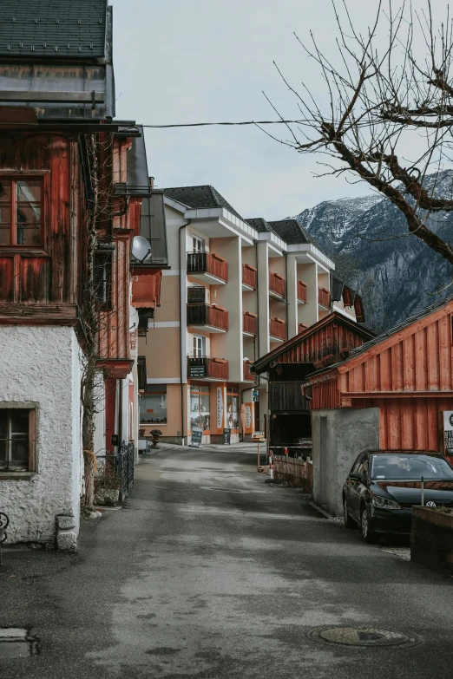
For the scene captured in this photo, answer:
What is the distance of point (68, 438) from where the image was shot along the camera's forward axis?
13055mm

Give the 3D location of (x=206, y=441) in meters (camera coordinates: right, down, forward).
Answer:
(-1.13, 5.91, 53.41)

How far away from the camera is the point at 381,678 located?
6.38m

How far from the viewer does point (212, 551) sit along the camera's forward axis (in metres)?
13.3

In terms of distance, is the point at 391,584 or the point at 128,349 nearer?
the point at 391,584

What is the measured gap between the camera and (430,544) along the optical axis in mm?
12227

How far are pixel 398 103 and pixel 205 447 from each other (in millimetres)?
40352

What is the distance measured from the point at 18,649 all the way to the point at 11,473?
5.89 metres

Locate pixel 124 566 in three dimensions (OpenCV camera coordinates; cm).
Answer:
(-129, 288, 1170)

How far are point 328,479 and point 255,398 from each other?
2740 cm

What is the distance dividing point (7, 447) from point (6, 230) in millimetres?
3131

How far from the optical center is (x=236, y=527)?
54.1 feet

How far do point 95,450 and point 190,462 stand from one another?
12136 millimetres

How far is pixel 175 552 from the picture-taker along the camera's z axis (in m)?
13.1

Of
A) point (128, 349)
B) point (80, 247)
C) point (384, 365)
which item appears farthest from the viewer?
point (128, 349)

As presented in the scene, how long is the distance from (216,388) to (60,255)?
40906 mm

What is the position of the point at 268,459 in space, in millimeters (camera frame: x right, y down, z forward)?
(1568, 4460, 34438)

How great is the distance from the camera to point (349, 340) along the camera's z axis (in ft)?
127

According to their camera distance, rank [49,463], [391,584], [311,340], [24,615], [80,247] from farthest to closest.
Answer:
1. [311,340]
2. [80,247]
3. [49,463]
4. [391,584]
5. [24,615]

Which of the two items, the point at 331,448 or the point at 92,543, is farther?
the point at 331,448

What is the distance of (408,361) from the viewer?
63.4 ft

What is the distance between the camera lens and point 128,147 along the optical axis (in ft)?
76.9

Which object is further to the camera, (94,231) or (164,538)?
(94,231)
